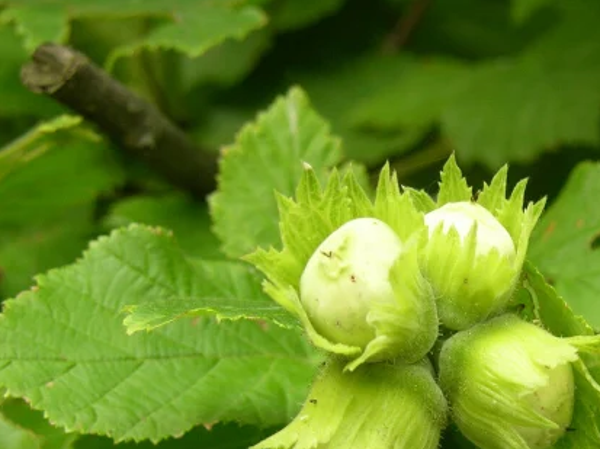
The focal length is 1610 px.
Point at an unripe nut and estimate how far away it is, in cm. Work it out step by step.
Location: (349, 279)
Endpoints: (327, 337), (374, 218)
Size in pixels = √((374 - 327)² + (337 - 218)²) = 128 px
Physical size ≈ 1.6 cm
Distance = focal length · physical size / size in pixels = 1610 · 1.6 / 128 = 20.1 cm
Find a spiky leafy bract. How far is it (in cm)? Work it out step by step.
Location: (406, 276)
Endpoints: (300, 182), (417, 359)
Size in pixels = √((417 - 300)² + (359 - 182)²) = 212 px
Physical size ≈ 2.8 cm
Distance = focal length · physical size / size in pixels = 1610 · 2.8 / 212 = 21.3 cm
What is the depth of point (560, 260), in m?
0.279
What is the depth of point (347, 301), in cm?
20.3
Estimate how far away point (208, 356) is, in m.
0.250
